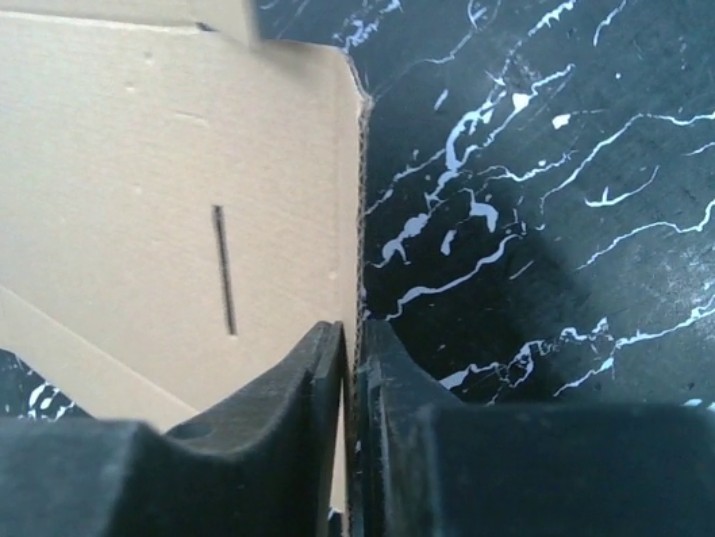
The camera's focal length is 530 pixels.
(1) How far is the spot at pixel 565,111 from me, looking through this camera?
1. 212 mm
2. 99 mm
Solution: 1
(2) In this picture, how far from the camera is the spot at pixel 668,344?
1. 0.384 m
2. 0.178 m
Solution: 2
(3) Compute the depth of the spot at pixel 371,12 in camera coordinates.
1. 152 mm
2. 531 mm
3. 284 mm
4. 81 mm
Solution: 3
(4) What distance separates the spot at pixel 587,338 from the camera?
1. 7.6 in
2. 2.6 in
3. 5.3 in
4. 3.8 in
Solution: 1
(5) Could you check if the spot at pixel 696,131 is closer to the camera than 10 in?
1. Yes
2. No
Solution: 1
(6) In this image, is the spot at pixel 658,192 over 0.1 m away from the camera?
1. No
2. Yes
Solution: 2
